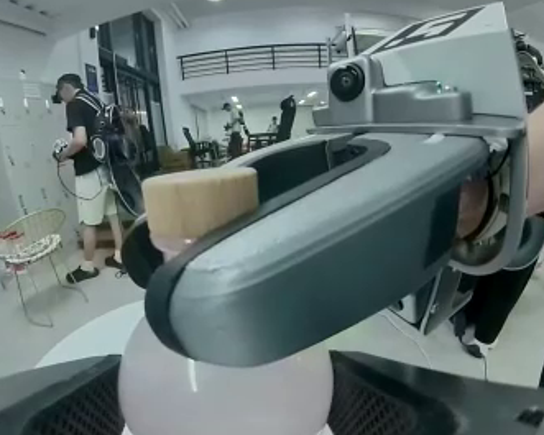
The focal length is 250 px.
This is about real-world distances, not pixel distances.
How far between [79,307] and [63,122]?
203.6 cm

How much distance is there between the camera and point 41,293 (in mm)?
1388

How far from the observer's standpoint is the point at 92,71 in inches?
116.59

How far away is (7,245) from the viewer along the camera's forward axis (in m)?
1.265

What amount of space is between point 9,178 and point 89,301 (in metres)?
1.281

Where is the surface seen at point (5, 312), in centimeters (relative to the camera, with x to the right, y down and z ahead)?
(-191.0, 68.2, 109.3)

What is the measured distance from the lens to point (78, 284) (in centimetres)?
157.0

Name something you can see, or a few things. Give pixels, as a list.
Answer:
- pale pink bottle (224, 411)

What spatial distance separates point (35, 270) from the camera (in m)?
1.594

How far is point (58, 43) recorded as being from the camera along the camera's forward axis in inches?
84.11

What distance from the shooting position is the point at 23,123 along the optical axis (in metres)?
1.477

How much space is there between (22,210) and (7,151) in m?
0.531

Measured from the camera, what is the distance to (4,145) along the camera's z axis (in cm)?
127.5

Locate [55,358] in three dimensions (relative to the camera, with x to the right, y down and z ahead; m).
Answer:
(-0.360, 0.241, 0.281)
